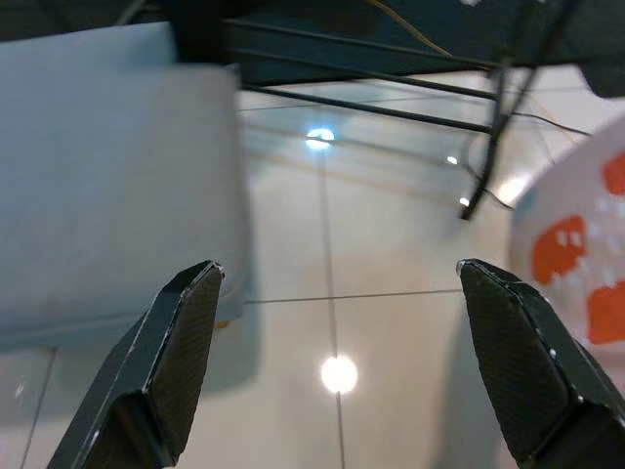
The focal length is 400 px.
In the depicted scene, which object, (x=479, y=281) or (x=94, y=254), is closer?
(x=479, y=281)

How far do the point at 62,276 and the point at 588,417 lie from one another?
1.676 ft

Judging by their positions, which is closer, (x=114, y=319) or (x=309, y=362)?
(x=114, y=319)

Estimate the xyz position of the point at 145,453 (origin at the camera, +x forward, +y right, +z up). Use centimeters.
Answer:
(7.0, -3.0, -3.9)

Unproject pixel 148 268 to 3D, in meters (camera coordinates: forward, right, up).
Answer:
(0.460, -0.193, -0.041)

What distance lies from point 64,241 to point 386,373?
606mm

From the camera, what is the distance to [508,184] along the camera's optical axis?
37.54 inches

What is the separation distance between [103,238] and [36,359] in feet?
1.731

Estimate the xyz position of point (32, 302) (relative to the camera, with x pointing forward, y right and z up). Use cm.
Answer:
(43.7, -31.4, -7.7)

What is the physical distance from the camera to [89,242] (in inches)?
18.69

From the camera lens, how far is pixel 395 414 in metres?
0.755

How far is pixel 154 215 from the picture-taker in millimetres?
500

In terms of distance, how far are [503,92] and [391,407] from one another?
2.386 ft

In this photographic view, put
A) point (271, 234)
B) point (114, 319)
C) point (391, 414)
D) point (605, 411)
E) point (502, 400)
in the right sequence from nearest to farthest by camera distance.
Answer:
1. point (605, 411)
2. point (502, 400)
3. point (114, 319)
4. point (391, 414)
5. point (271, 234)

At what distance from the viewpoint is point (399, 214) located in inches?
37.16

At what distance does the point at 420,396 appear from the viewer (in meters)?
0.773

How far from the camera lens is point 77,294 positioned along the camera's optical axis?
0.443 m

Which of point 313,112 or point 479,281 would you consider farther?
point 313,112

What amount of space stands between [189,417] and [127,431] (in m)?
0.018

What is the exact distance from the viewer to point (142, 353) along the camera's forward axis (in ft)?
0.238

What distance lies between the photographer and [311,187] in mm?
998

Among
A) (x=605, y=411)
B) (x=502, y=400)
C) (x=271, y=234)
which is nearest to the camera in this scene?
(x=605, y=411)
